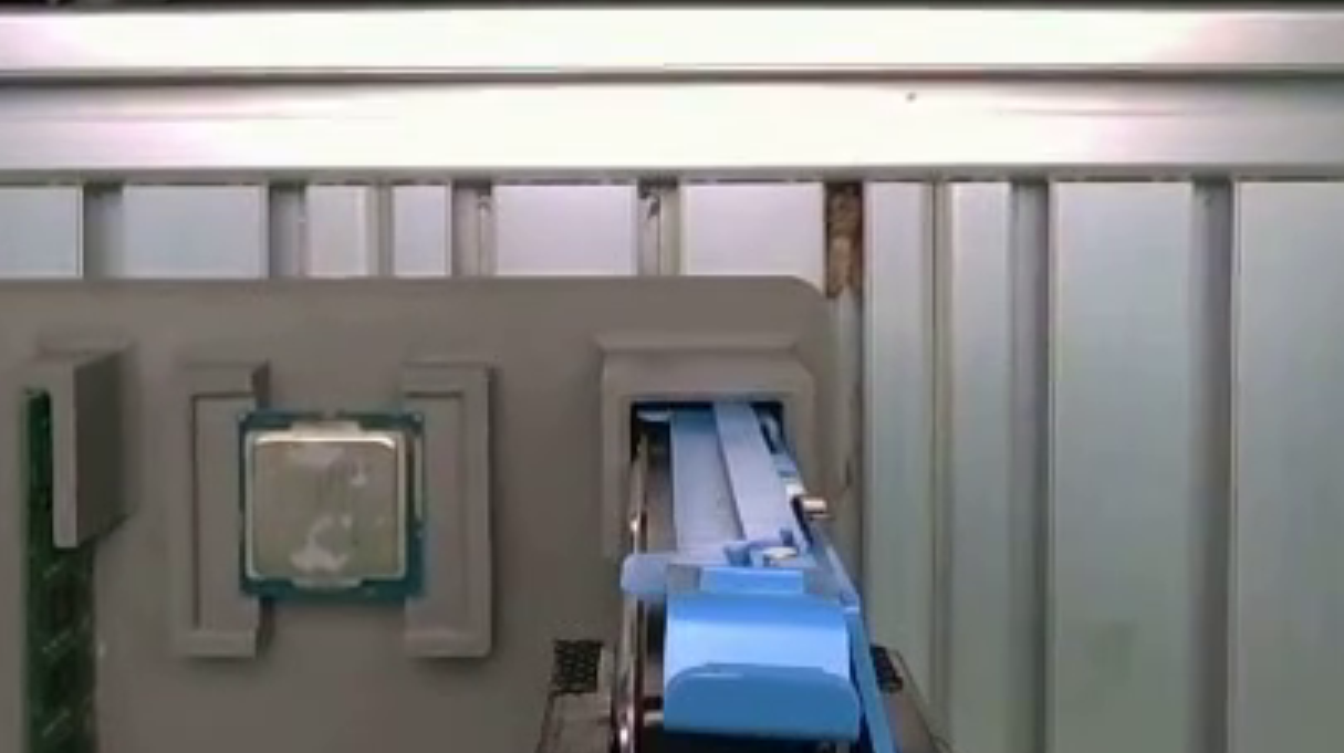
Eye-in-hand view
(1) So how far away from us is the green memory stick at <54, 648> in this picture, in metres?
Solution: The depth is 0.257 metres.
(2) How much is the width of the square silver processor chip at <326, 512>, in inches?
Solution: I'd estimate 1.4 inches.
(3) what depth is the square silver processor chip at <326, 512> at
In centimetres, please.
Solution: 26.2 centimetres.
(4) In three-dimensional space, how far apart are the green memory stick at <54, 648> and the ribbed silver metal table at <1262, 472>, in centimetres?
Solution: It's about 25.4 centimetres.
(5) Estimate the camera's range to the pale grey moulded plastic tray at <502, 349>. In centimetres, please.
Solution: Somewhere near 27.3 centimetres.
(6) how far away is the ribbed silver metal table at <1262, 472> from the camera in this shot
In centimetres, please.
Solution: Roughly 28.5 centimetres.
